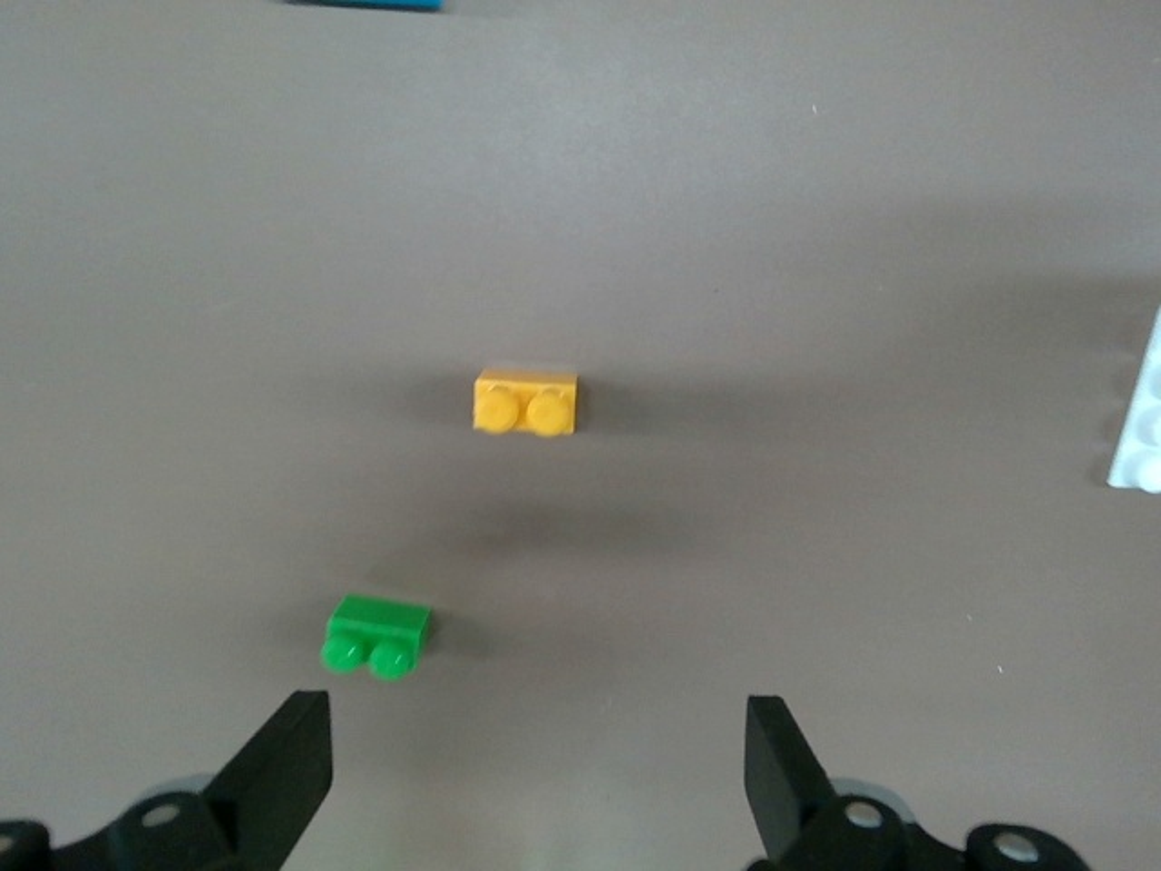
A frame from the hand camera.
**Suppose the photo fades out column by column, beginning on the right. Is the green brick @ x=381, y=634 gone before the middle of the picture?
A) yes B) no**
B)

**Does hugging the left side of the frame give more or less clearance from the green brick @ x=381, y=634 than hugging the right side?
A) more B) less**
B)

**When a scanner sweeps this picture from top to bottom, does it reach the yellow block @ x=514, y=400 earlier than the green brick @ x=381, y=634?
A) no B) yes**
B)

